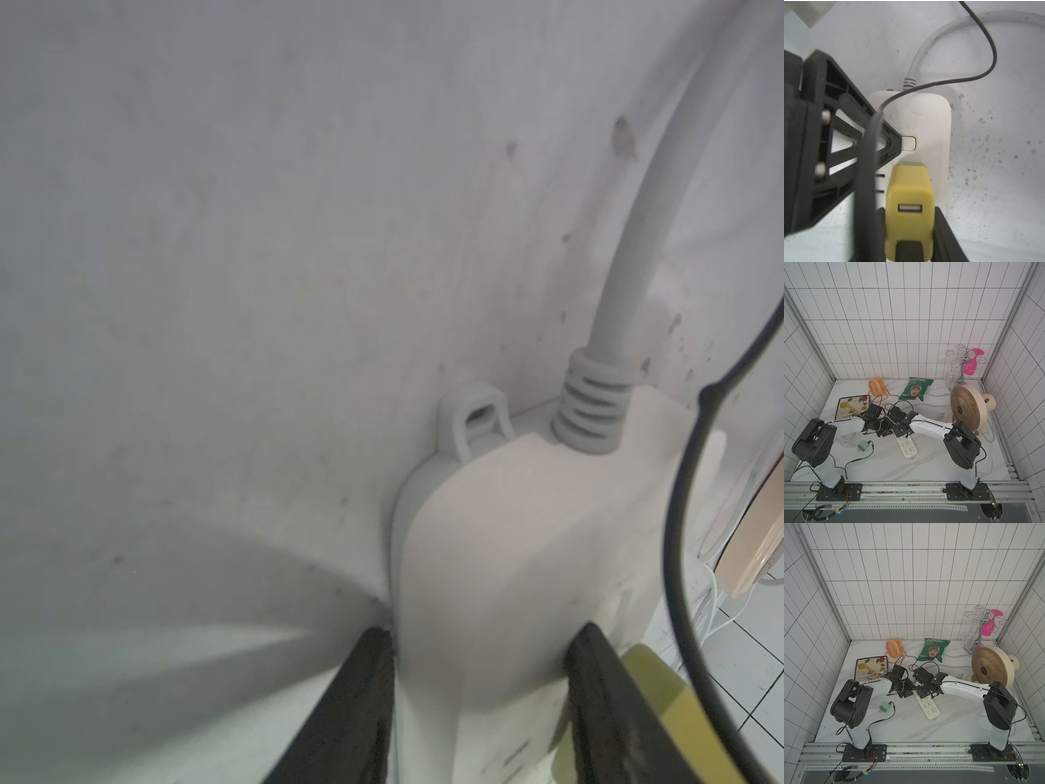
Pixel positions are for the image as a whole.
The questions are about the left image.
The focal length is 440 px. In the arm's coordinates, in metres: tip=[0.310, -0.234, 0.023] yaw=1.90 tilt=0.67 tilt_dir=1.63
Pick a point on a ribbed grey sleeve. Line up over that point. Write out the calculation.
Ribbed grey sleeve: pixel (591, 408)
Going straight down, the gripper lands at: (430, 605)
Error right in the image ≈ 0.027 m
Error up in the image ≈ 0.050 m
Image right, in the arm's axes = (cos(yaw), sin(yaw)) = (cos(1.90), sin(1.90)) = (-0.323, 0.946)
Image up, in the arm's axes = (-sin(yaw), cos(yaw)) = (-0.946, -0.323)
Move = error right * image right + error up * image up = 0.027 * (-0.323, 0.946) + 0.050 * (-0.946, -0.323) = (-0.056, 0.009) m
Target = tip + move = (0.310, -0.234) + (-0.056, 0.009) = (0.254, -0.225) m
Distance to move = sqrt((-0.056)^2 + 0.009^2) = 0.057 m
Lined up before the move (within 0.02 m)? 0.057 >= 0.02, so no
